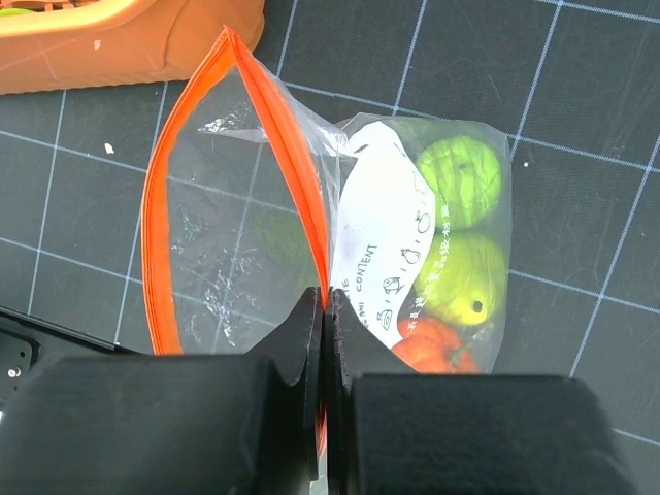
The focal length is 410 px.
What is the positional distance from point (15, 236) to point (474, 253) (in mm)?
456

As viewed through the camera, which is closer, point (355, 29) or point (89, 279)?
point (355, 29)

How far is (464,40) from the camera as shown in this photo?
0.332 metres

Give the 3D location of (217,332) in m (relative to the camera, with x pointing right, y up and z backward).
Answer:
(-0.107, -0.080, -0.379)

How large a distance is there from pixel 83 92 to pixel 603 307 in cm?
51.4

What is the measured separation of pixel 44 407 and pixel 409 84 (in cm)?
35.6

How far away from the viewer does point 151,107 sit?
1.243 ft

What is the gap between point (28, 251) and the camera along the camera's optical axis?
416 mm

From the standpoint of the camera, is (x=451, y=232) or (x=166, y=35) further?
(x=451, y=232)

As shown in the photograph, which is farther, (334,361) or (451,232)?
(451,232)

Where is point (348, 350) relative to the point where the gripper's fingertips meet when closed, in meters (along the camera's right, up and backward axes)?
(0.006, -0.004, 0.062)

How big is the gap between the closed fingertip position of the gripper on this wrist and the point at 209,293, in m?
0.256

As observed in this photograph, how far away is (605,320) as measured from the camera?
0.337m

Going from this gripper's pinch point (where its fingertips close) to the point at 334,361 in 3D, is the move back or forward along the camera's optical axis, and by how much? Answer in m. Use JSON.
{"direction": "back", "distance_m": 0.068}

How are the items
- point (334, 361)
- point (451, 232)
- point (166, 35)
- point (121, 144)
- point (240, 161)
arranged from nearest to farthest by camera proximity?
1. point (334, 361)
2. point (166, 35)
3. point (451, 232)
4. point (240, 161)
5. point (121, 144)

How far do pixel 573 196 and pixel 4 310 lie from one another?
1.866 ft

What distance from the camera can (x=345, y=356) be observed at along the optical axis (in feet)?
0.275

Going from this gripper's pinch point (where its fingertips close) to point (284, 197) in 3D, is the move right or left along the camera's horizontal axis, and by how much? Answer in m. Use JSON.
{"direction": "left", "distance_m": 0.040}

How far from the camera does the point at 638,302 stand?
0.332m

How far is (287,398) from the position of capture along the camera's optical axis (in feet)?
0.155

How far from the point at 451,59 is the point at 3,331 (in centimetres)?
51.4

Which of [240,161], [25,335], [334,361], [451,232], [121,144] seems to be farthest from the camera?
[25,335]

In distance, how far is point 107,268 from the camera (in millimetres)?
404

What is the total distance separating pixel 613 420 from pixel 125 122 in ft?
1.700

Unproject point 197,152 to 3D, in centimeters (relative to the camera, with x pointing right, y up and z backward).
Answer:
(-12.1, 8.6, -36.5)

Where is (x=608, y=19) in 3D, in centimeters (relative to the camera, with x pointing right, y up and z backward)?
(21.8, 17.9, -31.4)

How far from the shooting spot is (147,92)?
1.240ft
